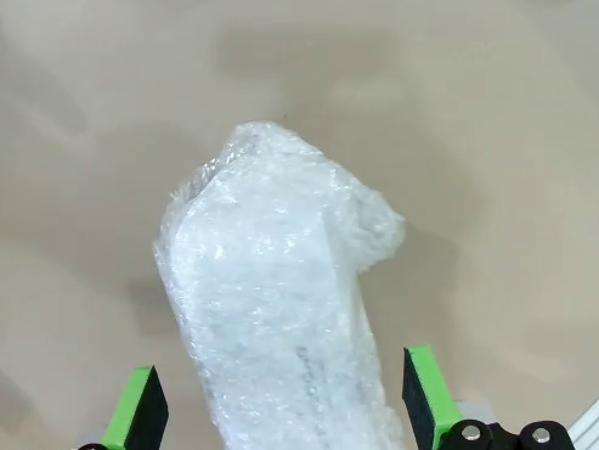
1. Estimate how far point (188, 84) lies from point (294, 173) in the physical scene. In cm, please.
Around 9.2 centimeters.
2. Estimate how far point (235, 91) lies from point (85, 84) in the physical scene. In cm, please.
Around 7.2 centimeters.
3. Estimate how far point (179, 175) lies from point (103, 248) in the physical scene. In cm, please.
Around 5.3 centimeters.
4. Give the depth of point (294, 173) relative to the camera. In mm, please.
Around 121 millimeters.
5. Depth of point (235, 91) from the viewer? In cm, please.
Around 18.5 centimeters.
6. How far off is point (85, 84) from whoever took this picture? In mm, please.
Around 182 millimeters.
